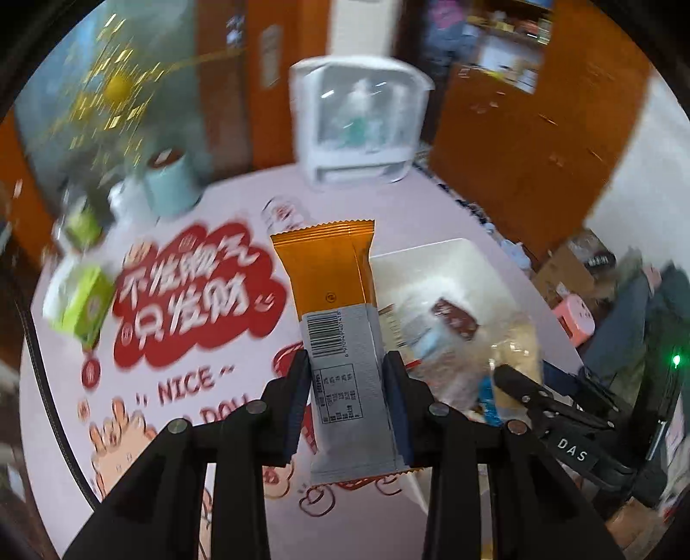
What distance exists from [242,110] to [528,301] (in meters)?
0.768

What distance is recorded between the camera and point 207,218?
49.9 centimetres

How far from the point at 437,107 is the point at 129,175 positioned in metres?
2.871

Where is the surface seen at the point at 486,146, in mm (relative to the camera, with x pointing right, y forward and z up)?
(1055, 1530, 1071)

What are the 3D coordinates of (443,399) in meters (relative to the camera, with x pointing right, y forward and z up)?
(0.104, 0.248, -0.113)

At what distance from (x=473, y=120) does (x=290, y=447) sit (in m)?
2.203

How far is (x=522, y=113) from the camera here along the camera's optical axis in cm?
113.5

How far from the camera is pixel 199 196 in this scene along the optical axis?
0.545 metres

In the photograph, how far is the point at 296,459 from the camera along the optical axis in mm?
272

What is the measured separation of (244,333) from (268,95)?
535 millimetres

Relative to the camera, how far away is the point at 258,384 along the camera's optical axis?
1.060ft

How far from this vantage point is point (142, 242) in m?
0.450

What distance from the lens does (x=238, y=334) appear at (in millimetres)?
362

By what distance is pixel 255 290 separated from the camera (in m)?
0.408

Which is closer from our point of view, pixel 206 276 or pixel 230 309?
pixel 230 309

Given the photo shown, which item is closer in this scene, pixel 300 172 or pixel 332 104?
pixel 332 104

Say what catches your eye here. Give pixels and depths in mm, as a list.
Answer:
- orange-and-silver bar (341, 336): 119 mm
- table (207, 345): 346 mm
